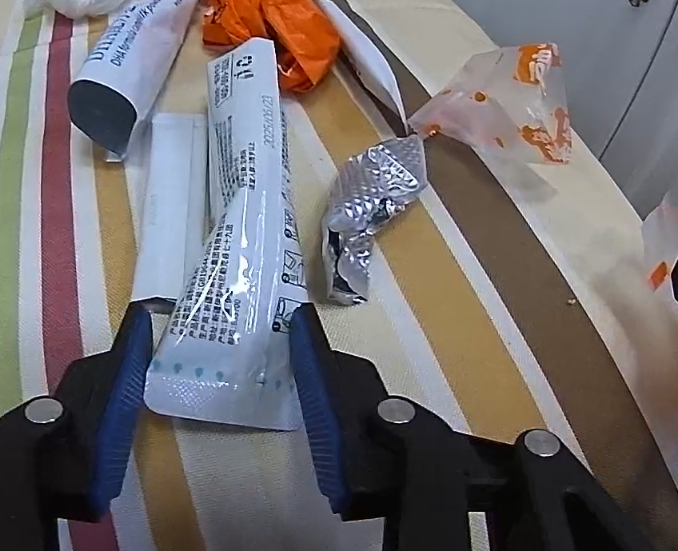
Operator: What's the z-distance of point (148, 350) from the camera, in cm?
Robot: approximately 11.2 cm
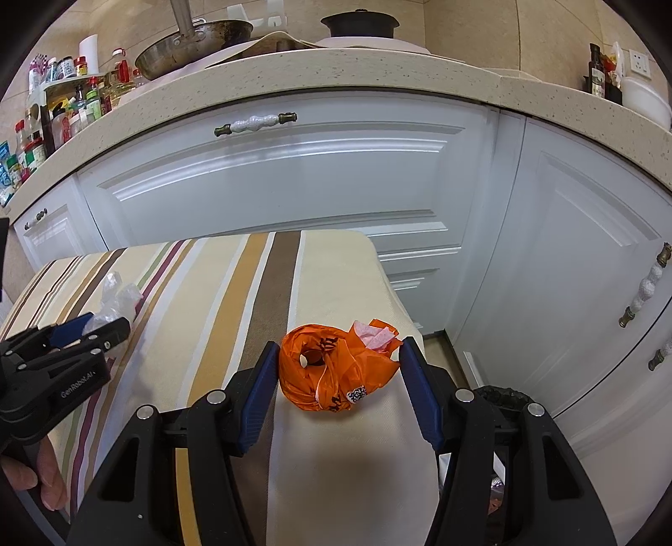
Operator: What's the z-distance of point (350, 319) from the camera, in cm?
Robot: approximately 18.4 cm
